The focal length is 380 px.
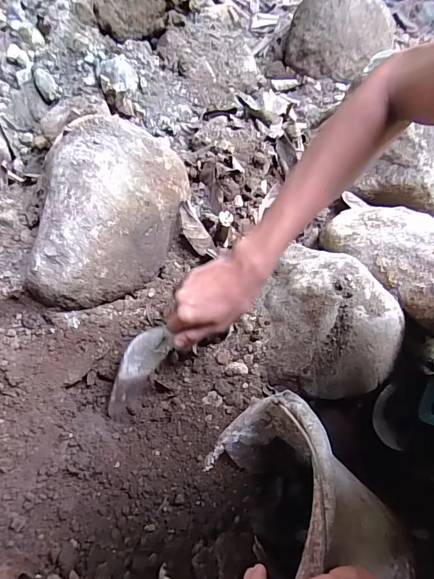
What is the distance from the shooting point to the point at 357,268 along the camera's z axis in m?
0.520

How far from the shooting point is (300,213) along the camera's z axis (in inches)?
15.91

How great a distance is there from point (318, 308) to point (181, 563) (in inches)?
13.32

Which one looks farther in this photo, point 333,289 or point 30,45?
point 30,45

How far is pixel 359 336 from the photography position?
49.0cm

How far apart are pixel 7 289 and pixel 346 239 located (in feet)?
1.623

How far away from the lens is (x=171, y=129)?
0.703 meters

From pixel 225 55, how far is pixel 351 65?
0.362m

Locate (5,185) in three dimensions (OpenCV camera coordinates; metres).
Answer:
(-0.356, -0.172, 0.670)

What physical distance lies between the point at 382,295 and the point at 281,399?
0.244m

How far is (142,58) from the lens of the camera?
2.244ft

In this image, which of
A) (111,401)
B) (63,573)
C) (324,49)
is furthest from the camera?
(324,49)

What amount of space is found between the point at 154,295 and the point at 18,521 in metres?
0.345

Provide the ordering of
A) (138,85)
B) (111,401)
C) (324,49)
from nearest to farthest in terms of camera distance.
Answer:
1. (111,401)
2. (138,85)
3. (324,49)

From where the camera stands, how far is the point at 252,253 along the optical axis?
1.369 ft

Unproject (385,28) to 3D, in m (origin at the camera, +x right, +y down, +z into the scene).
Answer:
(0.430, -0.657, 1.030)

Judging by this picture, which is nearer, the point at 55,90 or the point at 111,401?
the point at 111,401

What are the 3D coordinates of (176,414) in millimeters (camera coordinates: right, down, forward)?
(-53, 166, 488)

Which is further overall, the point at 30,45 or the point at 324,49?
the point at 324,49

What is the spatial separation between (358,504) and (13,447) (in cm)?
41.9

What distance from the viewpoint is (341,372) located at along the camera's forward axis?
0.488m

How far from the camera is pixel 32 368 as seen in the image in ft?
1.629

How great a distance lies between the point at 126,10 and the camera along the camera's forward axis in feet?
2.649
